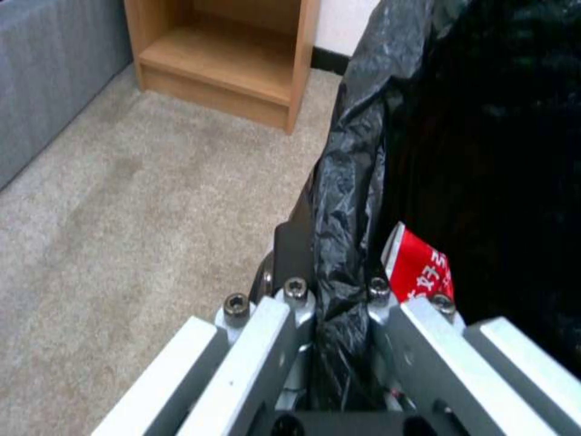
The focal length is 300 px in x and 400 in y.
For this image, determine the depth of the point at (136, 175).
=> 56.9 cm
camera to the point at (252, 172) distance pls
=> 61.6 cm
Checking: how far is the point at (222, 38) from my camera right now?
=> 79.4 cm
